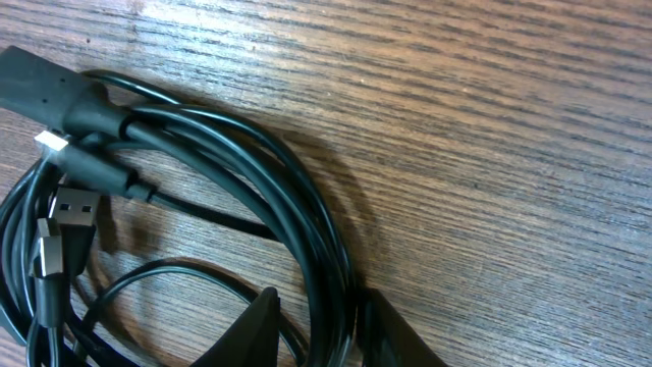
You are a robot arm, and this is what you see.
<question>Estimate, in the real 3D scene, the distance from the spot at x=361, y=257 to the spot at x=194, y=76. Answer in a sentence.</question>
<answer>The spot at x=361, y=257 and the spot at x=194, y=76 sit about 7.2 cm from each other.</answer>
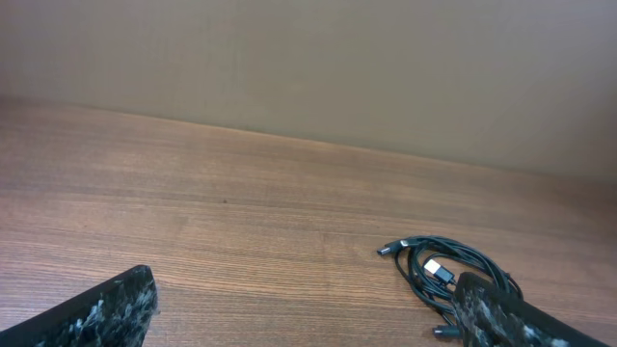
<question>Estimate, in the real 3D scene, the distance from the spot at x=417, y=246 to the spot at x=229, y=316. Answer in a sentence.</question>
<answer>The spot at x=417, y=246 and the spot at x=229, y=316 sit about 23.4 cm from each other.</answer>
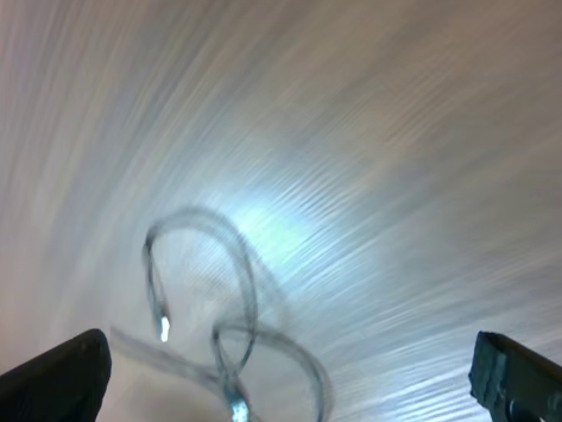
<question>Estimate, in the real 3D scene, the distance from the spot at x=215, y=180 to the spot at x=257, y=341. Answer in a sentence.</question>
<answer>The spot at x=215, y=180 and the spot at x=257, y=341 sit about 13.7 cm from each other.</answer>
